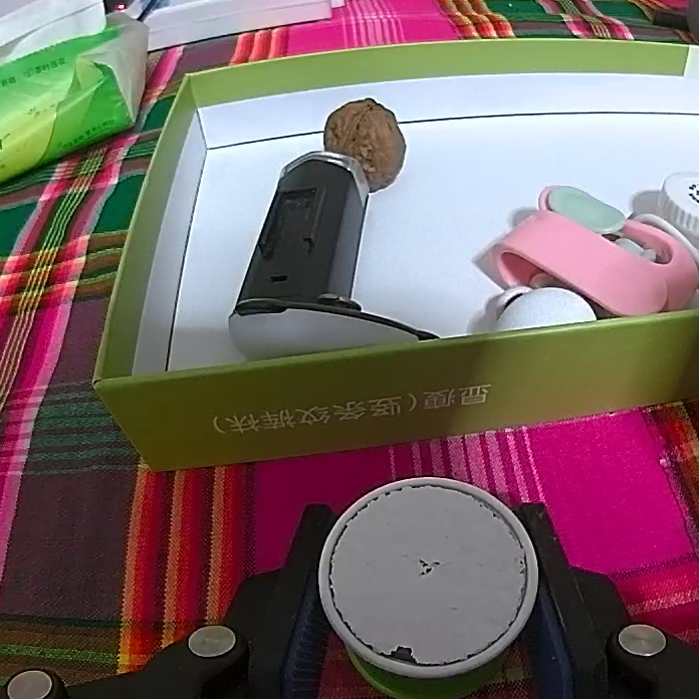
estimated width of the round jar located at (430, 584):
34 millimeters
